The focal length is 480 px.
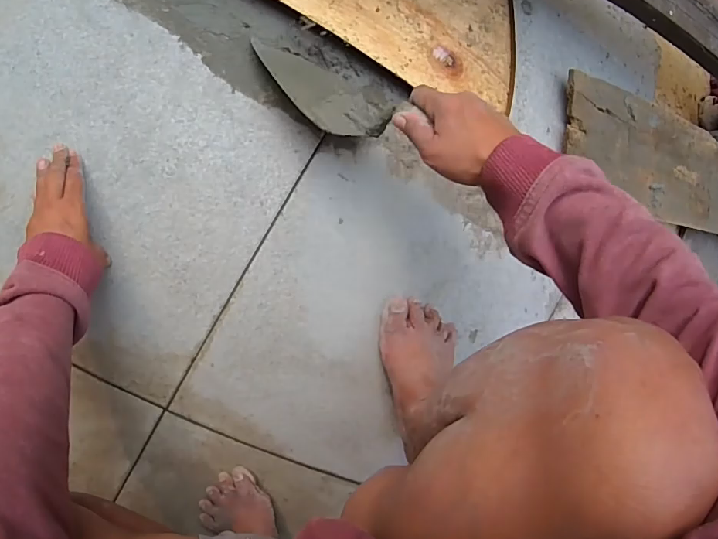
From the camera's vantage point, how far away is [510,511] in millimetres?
153

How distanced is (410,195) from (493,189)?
17.8 cm

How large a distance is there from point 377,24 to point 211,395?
0.434 meters

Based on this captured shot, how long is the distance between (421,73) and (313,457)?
18.06 inches

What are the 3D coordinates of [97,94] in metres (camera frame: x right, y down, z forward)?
(-0.246, -0.170, 0.382)

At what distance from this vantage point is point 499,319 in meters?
0.598

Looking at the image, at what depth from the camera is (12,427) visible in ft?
0.643

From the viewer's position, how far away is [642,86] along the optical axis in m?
0.614

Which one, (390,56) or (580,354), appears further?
(390,56)

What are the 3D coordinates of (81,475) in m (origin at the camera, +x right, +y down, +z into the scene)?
(-0.325, 0.256, 0.462)

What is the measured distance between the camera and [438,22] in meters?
0.470

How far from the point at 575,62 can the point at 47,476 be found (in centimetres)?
69.9

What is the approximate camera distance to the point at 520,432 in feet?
0.549

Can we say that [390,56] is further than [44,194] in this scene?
Yes

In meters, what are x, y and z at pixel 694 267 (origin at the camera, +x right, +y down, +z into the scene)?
(0.223, 0.000, 0.255)

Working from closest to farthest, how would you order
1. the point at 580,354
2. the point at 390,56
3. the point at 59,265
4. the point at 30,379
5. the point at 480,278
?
the point at 580,354
the point at 30,379
the point at 59,265
the point at 390,56
the point at 480,278

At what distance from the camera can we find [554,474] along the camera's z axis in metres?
0.145

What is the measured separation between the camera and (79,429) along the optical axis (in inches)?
17.72

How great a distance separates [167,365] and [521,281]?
0.442 metres

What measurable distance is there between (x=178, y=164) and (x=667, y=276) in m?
0.419

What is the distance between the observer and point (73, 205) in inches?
13.59

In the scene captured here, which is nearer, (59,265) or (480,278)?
(59,265)

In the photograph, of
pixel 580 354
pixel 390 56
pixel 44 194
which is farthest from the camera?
pixel 390 56
